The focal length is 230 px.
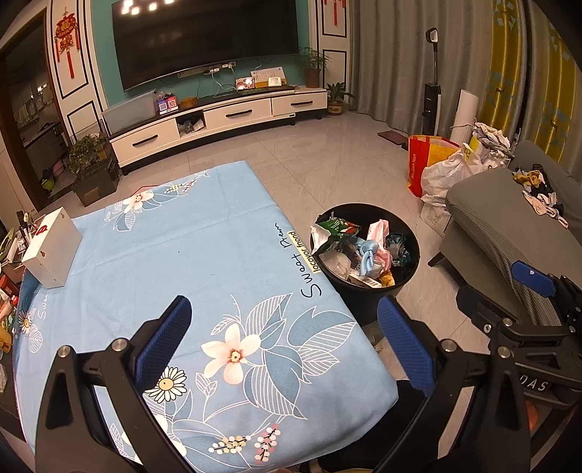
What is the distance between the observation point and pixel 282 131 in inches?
74.91

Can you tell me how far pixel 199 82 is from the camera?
1.592m

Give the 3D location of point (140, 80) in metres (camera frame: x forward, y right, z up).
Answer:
(1.274, -1.261, 1.321)

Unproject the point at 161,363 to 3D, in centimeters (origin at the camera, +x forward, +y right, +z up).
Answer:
(7.0, -5.2, -5.1)

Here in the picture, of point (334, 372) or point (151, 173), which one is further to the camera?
point (151, 173)

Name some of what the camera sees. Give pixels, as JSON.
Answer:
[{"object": "big black wall-mounted television screen", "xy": [208, 36]}]

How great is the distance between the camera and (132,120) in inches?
53.86

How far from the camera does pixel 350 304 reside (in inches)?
15.29

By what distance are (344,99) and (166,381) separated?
2893 millimetres

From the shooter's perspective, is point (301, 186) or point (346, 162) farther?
point (346, 162)

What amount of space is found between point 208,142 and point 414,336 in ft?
6.886

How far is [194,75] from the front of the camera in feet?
5.010

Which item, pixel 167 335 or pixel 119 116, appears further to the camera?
pixel 119 116

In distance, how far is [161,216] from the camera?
1.638 ft

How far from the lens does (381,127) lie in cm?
204.6

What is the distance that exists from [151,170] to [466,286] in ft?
6.605

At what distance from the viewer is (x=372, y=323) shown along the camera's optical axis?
1.557 ft

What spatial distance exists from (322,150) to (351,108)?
129.6cm
